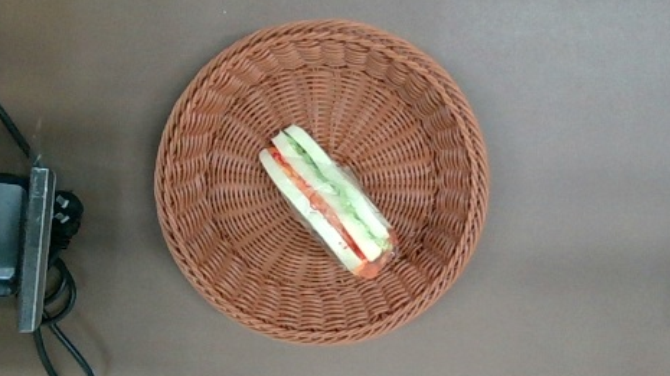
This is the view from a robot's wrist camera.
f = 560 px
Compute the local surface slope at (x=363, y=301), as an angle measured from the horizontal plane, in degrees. 50
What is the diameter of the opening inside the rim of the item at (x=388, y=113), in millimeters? 276
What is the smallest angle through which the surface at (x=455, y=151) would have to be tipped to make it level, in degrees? 62
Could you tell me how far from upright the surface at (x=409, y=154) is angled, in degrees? 85
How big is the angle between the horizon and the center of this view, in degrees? 78
